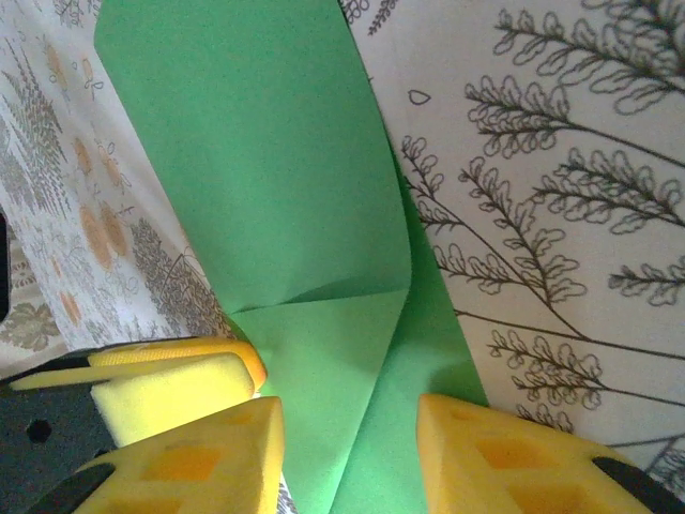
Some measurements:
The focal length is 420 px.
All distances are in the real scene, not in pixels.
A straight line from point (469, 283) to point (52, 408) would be 10.2 cm long.
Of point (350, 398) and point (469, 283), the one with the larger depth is point (350, 398).
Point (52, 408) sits 10.1 cm from the camera.
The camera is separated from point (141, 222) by 18.3 cm.
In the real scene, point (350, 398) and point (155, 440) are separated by 5.6 cm, point to point.
